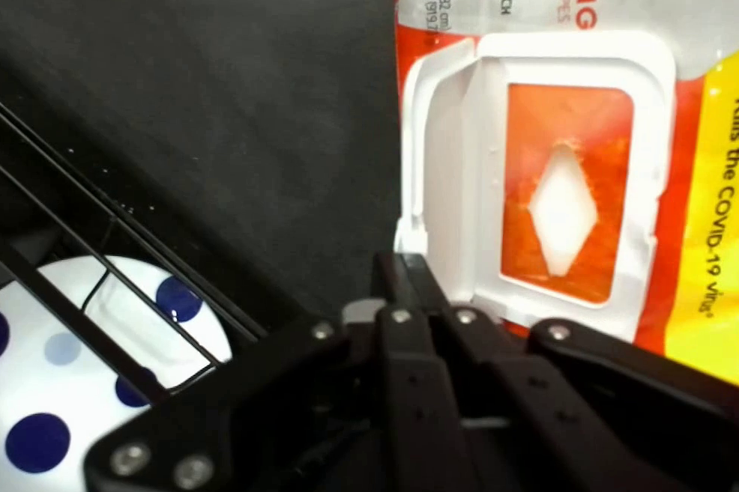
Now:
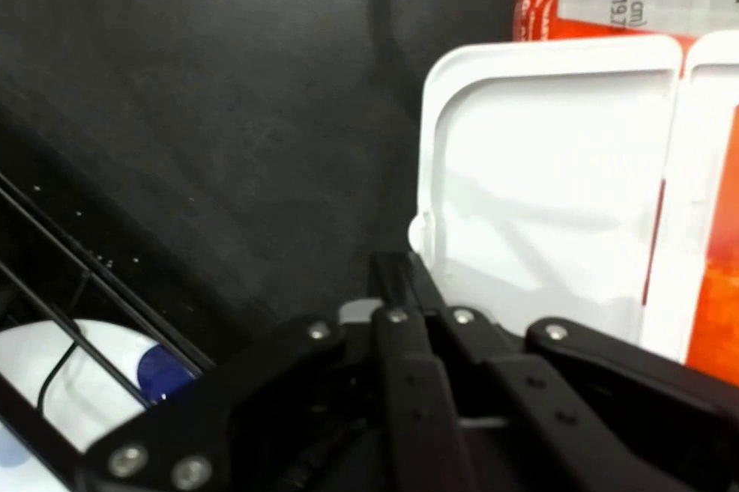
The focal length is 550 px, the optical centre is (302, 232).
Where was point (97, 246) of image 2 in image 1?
[120, 196]
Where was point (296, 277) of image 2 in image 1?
[281, 221]
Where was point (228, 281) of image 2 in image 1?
[227, 225]
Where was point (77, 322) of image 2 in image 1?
[107, 257]
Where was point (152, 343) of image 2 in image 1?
[167, 274]
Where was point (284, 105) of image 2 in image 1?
[267, 80]
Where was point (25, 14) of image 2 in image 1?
[55, 4]
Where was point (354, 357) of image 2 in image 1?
on the gripper
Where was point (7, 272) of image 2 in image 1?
[53, 216]
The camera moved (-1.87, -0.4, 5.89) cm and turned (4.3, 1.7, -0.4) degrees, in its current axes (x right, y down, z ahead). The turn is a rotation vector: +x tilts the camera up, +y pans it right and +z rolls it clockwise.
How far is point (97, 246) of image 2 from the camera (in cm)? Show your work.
In image 1: (120, 196)
Lens distortion: small
Without the rotation = (120, 196) rotated by (-4.3, -1.7, 0.4) degrees = (102, 236)
Disparity in y = 236 − 246 = -10 px
Pixels from centre = 236 − 232 = 4 px
Depth = (focal length × move down − pixels from centre × move ahead) ÷ disparity = (550 × (-0.4) − 4 × 5.89) ÷ (-10) = (-220 − 23.56) ÷ (-10) = -243.56 ÷ (-10) = 24.4 cm
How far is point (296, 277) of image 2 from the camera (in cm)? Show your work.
In image 1: (281, 221)
Lens distortion: small
Without the rotation = (281, 221) rotated by (-4.3, -1.7, 0.4) degrees = (265, 262)
Disparity in x = 265 − 296 = -31 px
Pixels from centre = 265 − 302 = -37 px
Depth = (focal length × move right − pixels from centre × move ahead) ÷ disparity = (550 × (-1.87) − (-37) × 5.89) ÷ (-31) = (-1028.5 − (-217.93)) ÷ (-31) = -810.57 ÷ (-31) = 26.1 cm
